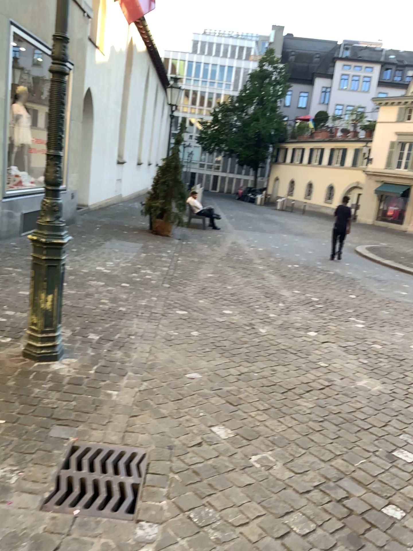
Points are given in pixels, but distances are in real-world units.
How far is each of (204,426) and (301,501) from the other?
699 mm

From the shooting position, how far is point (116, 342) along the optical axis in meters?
3.65

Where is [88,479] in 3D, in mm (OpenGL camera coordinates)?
(-507, -907, -1987)

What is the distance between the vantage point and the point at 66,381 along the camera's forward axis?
2826 millimetres

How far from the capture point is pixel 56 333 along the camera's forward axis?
11.2 feet

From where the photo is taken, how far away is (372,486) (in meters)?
2.22

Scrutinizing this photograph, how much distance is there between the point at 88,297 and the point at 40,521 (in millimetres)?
3234

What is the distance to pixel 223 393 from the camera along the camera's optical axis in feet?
9.87

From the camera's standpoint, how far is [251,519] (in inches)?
72.9

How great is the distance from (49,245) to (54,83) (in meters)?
1.00

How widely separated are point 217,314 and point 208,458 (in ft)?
8.87

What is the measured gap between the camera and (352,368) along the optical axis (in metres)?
3.84

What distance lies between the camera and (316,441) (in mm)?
2564

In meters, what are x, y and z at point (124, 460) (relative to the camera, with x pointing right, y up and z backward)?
(-0.38, -0.89, -2.14)

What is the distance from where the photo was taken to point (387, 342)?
473cm

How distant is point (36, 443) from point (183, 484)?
2.34 feet

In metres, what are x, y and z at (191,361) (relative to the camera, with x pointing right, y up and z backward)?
(-0.11, -0.70, -3.49)

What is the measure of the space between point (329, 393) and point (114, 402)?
1.52 metres
